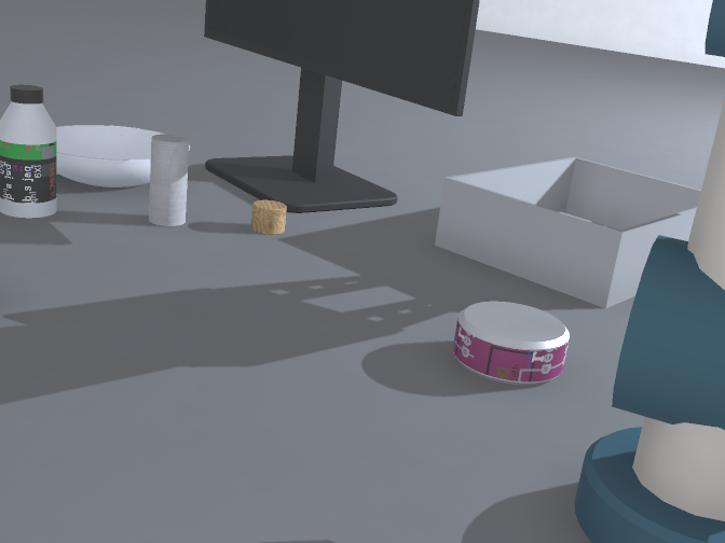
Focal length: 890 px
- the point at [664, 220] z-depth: 86.2 cm
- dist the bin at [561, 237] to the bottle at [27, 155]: 51.5 cm
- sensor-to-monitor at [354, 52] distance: 99.2 cm
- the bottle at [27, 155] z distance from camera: 86.4 cm
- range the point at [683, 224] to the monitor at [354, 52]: 39.9 cm
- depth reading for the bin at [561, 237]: 84.3 cm
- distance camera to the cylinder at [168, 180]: 89.1 cm
